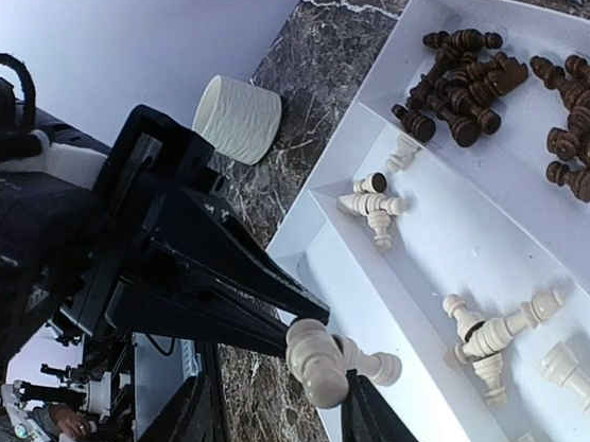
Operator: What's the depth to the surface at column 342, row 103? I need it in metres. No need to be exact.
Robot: approx. 0.33 metres
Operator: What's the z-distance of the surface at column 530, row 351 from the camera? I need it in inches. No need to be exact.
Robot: approx. 6 inches
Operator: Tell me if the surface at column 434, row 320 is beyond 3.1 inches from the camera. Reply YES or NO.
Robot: YES
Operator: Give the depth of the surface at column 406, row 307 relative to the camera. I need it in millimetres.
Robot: approx. 204 millimetres
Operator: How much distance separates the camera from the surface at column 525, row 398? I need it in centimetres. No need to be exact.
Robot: approx. 14 centimetres
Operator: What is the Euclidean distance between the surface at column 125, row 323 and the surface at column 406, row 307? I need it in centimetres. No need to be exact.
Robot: approx. 15 centimetres
